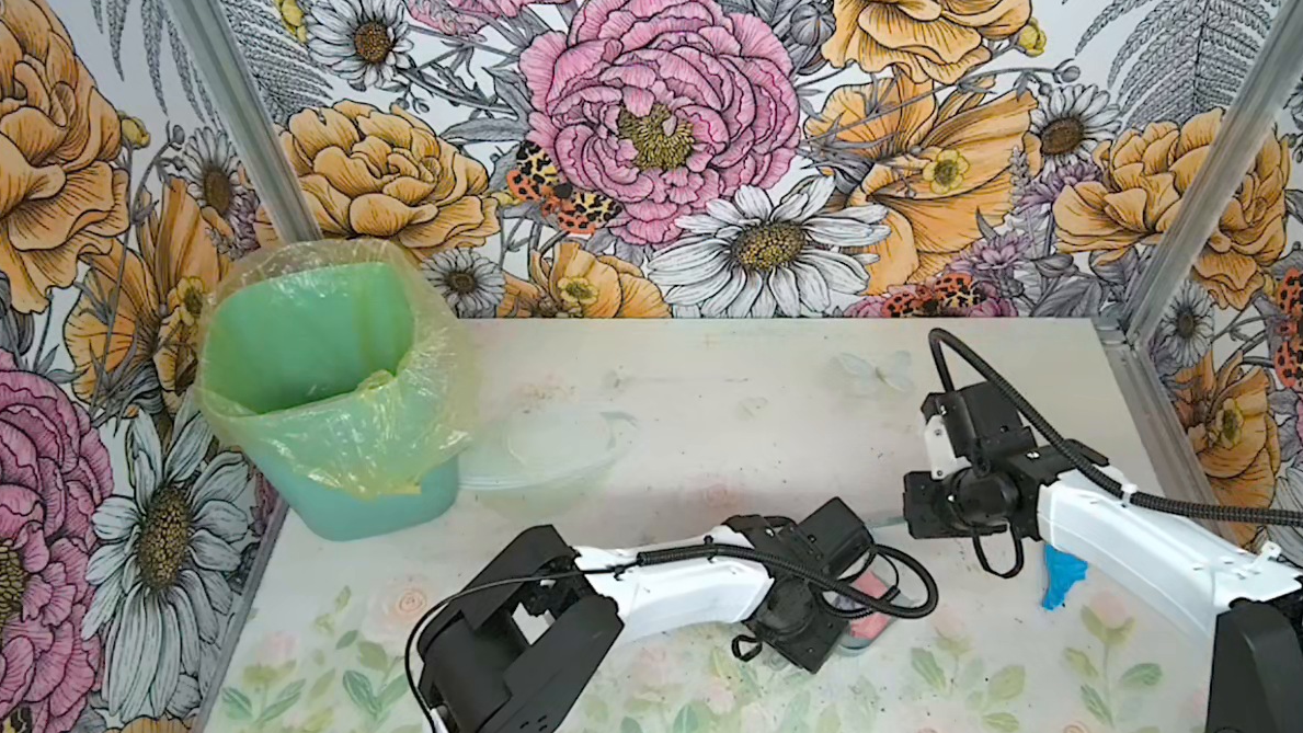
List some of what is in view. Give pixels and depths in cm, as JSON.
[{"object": "green bin with bag", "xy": [344, 368], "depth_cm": 100.0}]
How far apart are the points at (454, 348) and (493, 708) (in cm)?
44.5
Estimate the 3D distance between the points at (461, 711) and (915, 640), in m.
0.574
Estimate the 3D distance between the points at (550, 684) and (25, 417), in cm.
52.6
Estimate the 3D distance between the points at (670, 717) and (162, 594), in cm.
53.6
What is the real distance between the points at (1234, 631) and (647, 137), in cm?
81.5
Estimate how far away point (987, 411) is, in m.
0.727
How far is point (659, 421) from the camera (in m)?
1.120
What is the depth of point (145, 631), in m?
0.828
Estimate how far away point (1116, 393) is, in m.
1.164
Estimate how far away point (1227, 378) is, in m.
1.085
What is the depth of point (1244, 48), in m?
0.960
